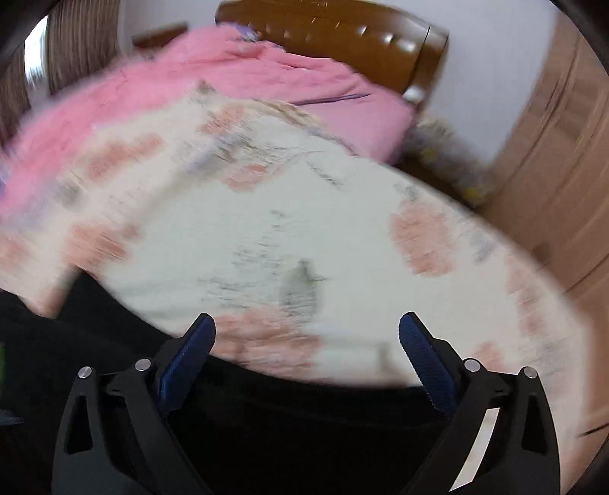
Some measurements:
- Say whether pixel (258, 77) sits closer to the lens than pixel (145, 309) does. Reply YES or NO.
- NO
- Say whether pixel (311, 173) sits closer to the lens than pixel (291, 332) does. Reply YES or NO.
- NO
- Say whether pixel (321, 88) sits closer to the lens than pixel (328, 278) does. Reply YES or NO.
- NO
- How far into the scene is pixel (139, 202), counting from the camera in cm?
- 16.8 cm or so.
- Give me the direct distance from pixel (139, 202) to pixel (145, 309). Report lengths in cm.
- roughly 9.8 cm
- Any idea how far pixel (321, 88) is from pixel (328, 278) in cm?
- I get 82.0 cm.
